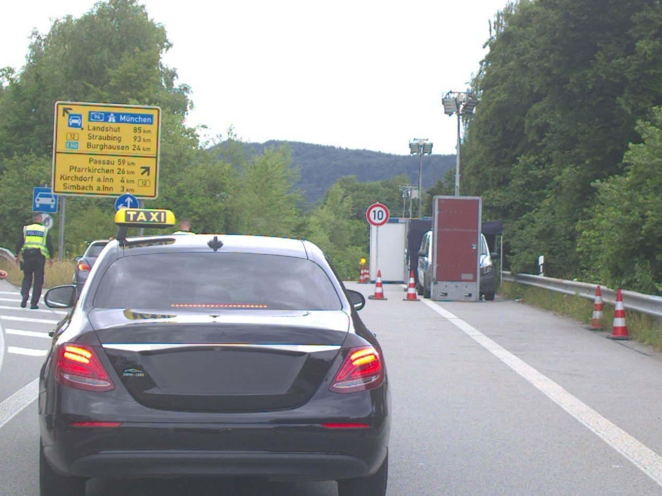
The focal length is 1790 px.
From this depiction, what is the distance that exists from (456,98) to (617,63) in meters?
4.17

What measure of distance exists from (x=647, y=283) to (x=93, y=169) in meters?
29.3

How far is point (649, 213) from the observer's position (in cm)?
2994

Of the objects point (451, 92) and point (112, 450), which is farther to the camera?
point (451, 92)

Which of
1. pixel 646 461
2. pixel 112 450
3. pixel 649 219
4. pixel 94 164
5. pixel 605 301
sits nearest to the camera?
pixel 112 450

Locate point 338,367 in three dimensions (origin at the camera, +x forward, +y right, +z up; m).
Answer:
(8.62, 0.03, -0.57)

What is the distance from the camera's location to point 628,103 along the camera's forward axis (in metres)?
46.2

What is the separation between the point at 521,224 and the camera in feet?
203

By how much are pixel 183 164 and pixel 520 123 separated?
13319 millimetres

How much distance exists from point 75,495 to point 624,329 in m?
22.3

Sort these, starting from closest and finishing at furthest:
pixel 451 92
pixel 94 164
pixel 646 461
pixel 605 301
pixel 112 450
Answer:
pixel 112 450 < pixel 646 461 < pixel 605 301 < pixel 451 92 < pixel 94 164

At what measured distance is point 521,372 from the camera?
2015 centimetres

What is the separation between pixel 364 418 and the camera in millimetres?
8553

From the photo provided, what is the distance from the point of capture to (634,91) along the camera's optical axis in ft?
150

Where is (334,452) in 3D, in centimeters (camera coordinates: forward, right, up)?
(852, 2, -97)

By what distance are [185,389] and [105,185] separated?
157ft

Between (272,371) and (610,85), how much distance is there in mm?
38441

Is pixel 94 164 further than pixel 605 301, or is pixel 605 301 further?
pixel 94 164

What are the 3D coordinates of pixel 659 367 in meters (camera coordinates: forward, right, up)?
(21.48, 3.94, -1.42)

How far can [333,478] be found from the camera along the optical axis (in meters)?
8.49

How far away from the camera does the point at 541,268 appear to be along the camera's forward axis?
50.4 m

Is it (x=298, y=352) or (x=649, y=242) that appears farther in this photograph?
(x=649, y=242)

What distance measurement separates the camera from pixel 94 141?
56.0 metres
